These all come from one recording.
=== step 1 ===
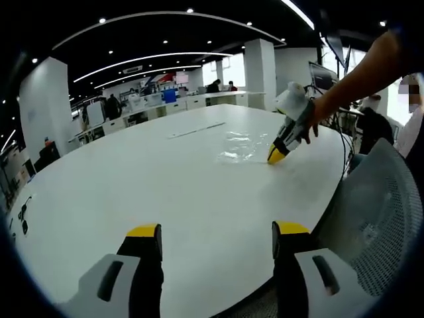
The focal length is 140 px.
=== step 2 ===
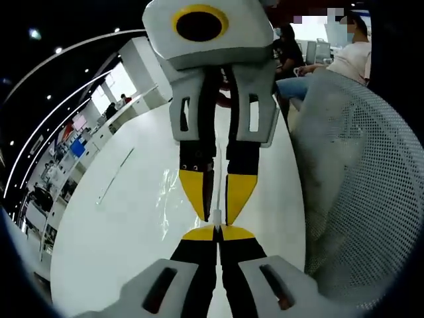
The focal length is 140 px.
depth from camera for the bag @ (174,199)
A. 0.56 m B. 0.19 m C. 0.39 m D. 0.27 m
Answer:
D
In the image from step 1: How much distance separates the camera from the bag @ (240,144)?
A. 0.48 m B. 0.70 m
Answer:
A
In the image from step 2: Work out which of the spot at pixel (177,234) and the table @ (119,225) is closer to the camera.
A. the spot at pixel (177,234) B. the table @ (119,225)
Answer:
A
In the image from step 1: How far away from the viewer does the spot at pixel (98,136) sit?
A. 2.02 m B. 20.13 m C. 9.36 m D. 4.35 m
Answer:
A
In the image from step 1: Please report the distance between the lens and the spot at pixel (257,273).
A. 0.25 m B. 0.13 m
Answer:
B
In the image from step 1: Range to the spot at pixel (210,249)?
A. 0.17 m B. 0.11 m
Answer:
A
